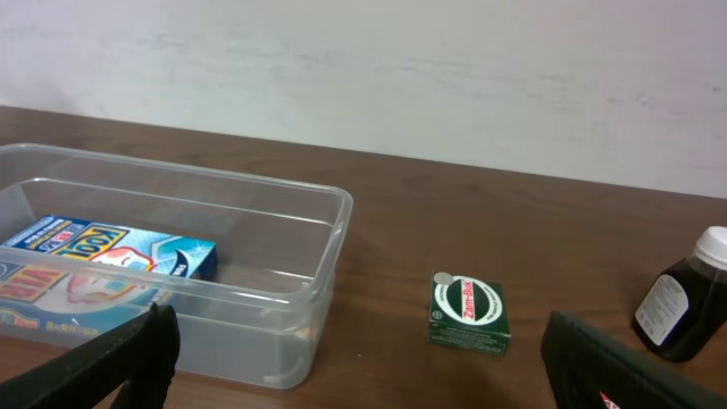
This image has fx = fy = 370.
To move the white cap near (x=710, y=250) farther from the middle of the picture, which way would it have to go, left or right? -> right
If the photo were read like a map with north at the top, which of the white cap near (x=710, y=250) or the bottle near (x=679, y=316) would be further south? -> the bottle
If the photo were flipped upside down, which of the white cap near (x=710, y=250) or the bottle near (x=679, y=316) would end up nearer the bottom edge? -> the white cap
